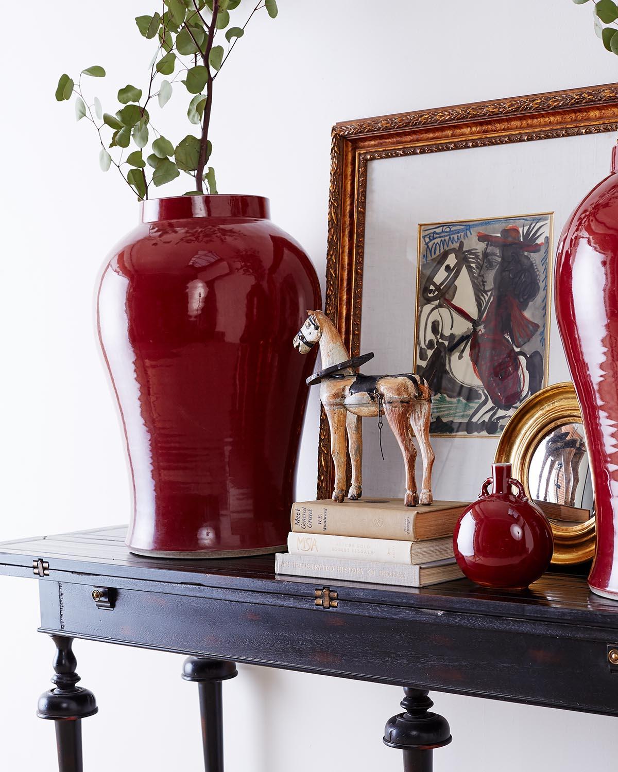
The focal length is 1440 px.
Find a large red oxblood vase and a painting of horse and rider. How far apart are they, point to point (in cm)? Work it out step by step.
Large red oxblood vase: at (209, 371), depth ≈ 223.6 cm
Painting of horse and rider: at (483, 319), depth ≈ 230.1 cm
Gap in the image plane ≈ 44.0 cm
Depth gap = 230.1 - 223.6 = 6.5 cm
Straight-line distance = sqrt(gap in the image plane^2 + depth gap^2) = sqrt(44.0^2 + 6.5^2) = 44.5 cm
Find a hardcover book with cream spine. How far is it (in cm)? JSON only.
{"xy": [366, 571], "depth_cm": 201.4}
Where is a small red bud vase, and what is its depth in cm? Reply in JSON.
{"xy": [502, 536], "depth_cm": 190.2}
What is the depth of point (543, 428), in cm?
217.6
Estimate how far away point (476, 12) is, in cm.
239.3
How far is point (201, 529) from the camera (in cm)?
225.5
